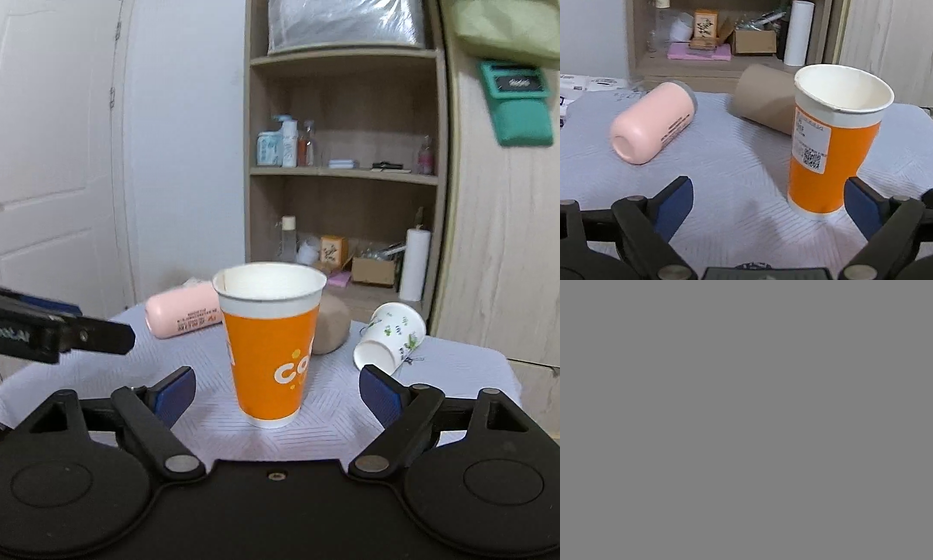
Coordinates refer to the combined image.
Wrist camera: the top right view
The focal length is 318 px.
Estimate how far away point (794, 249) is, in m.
0.261
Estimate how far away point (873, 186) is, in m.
0.346
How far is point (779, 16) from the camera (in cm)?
93.1
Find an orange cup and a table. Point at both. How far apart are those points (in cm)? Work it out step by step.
Orange cup: pixel (831, 160), depth ≈ 24.9 cm
Table: pixel (719, 168), depth ≈ 34.7 cm
Offset across the image ≈ 10.8 cm
Depth offset = 34.7 − 24.9 = 9.8 cm
Straight-line distance = √(offset across the image² + depth offset²) = √(10.8² + 9.8²) = 14.6 cm
